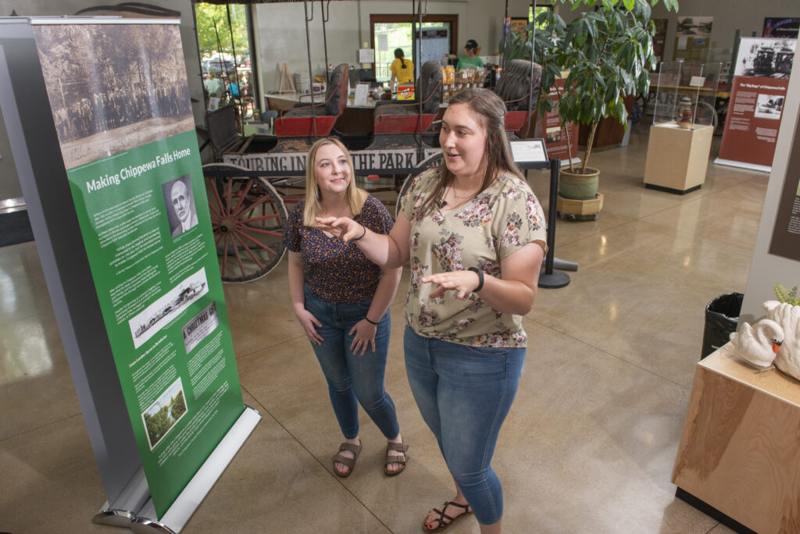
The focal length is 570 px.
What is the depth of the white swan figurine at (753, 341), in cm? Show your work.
Endpoints: (729, 338), (784, 338)
True size ≈ 21.1 cm
Size in pixels = 784 - 729 = 55 px
Distance = focal length × true size / size in pixels = 570 × 21.1 / 55 = 218.7 cm
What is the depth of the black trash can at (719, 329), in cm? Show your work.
Endpoints: (742, 293), (701, 359)
True size ≈ 40.5 cm
Size in pixels = √((742 - 701)² + (359 - 293)²) = 78 px
Distance = focal length × true size / size in pixels = 570 × 40.5 / 78 = 296.0 cm
